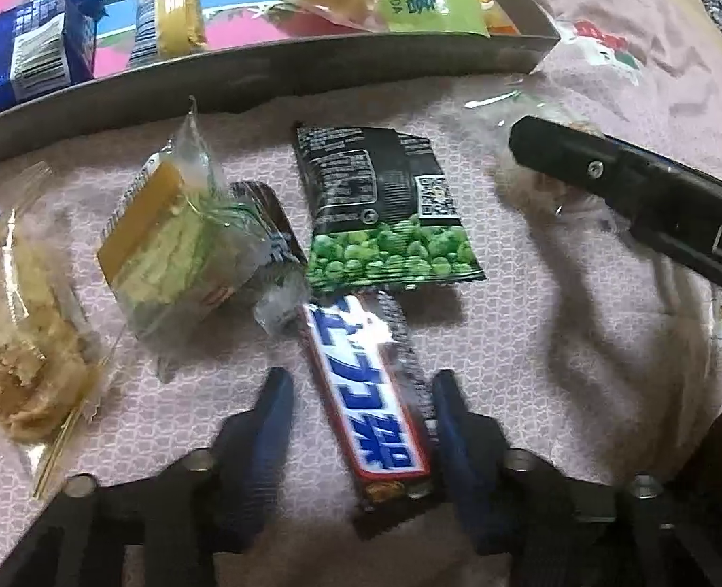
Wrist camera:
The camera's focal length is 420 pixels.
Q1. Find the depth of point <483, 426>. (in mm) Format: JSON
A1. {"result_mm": 92}

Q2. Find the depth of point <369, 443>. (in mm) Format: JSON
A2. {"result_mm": 103}

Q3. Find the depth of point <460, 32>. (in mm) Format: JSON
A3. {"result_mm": 133}

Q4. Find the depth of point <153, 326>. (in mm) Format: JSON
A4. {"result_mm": 100}

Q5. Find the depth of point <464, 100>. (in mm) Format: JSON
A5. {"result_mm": 161}

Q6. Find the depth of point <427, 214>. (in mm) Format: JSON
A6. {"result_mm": 118}

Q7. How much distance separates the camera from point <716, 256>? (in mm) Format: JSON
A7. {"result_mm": 64}

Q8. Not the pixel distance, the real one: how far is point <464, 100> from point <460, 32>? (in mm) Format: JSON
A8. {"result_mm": 33}

